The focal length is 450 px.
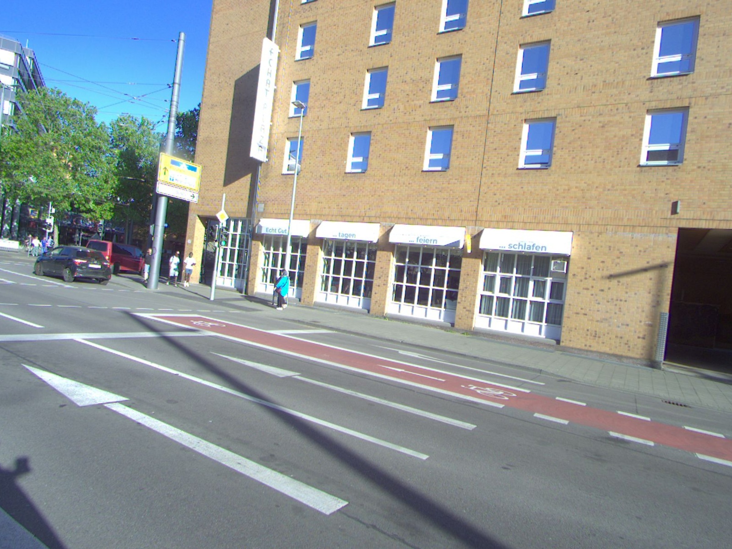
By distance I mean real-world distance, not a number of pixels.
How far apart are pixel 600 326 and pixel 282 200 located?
1521 cm

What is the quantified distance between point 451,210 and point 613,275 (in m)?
6.23

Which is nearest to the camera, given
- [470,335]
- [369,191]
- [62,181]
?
[470,335]

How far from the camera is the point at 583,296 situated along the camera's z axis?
15.2 metres

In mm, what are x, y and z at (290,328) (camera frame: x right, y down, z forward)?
(-2320, 1593, 13838)

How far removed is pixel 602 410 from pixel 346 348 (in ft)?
18.6

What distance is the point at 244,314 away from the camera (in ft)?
53.5

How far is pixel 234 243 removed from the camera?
93.1 ft

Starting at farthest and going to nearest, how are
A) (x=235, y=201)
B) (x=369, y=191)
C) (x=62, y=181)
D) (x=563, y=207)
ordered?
(x=62, y=181), (x=235, y=201), (x=369, y=191), (x=563, y=207)

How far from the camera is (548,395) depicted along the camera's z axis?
8.53 metres

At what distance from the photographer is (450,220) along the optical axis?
58.8 feet

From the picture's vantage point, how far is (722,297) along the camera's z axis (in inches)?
1035

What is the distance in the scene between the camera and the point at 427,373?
9.03m

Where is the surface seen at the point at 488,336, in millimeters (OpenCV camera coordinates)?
(4572, 2228, 16786)

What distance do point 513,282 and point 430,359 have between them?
6862mm

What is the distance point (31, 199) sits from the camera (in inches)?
2167

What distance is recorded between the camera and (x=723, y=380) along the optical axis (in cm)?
1312

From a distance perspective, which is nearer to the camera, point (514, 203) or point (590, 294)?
point (590, 294)

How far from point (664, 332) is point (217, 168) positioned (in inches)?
877

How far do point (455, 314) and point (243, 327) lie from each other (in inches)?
345

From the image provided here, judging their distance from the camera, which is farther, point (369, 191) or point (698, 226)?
point (369, 191)

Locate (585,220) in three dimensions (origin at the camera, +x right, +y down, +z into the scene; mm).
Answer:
(7476, -1775, 15410)
